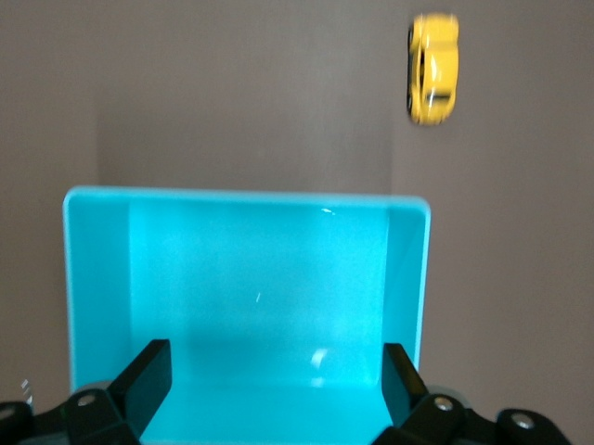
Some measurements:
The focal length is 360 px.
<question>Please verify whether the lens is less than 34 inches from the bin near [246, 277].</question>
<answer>yes</answer>
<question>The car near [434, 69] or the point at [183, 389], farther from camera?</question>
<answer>point at [183, 389]</answer>
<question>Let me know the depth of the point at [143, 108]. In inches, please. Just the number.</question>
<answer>15.6</answer>
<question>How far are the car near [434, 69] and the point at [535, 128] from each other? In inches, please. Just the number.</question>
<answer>5.7</answer>
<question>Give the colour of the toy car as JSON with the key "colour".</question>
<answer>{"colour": "yellow"}</answer>
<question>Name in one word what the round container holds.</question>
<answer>Rectangular</answer>
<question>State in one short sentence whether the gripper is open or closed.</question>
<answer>The gripper is open.</answer>
